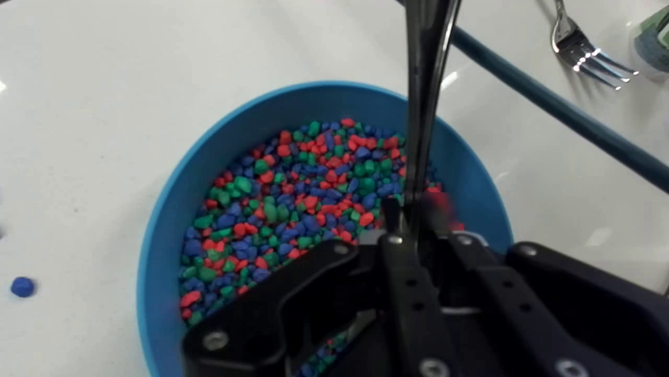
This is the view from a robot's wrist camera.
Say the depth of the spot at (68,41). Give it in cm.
20.3
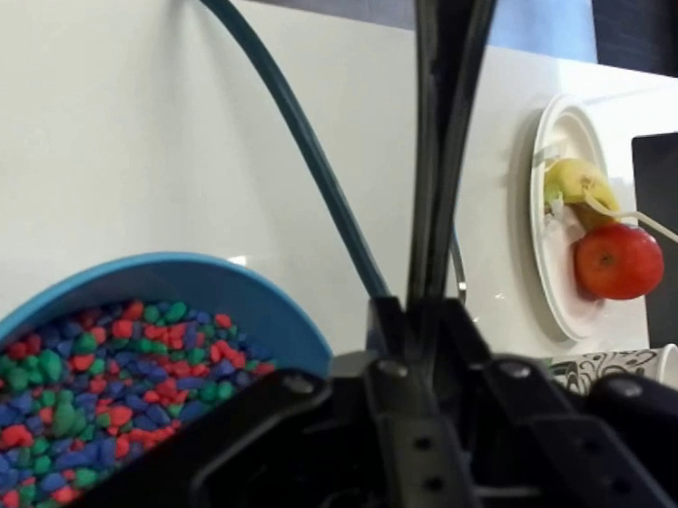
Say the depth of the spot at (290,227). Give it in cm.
33.0
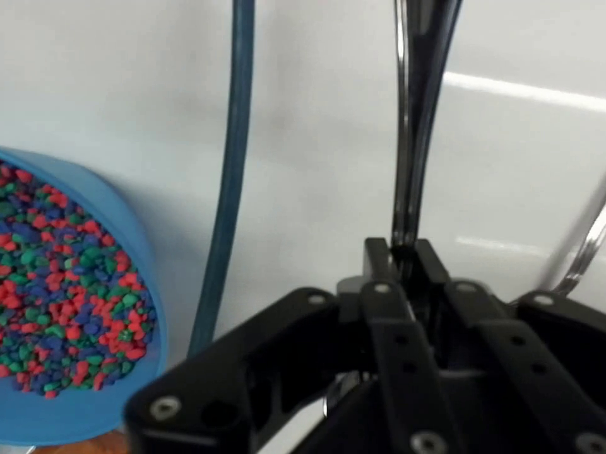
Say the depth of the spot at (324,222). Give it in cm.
26.3
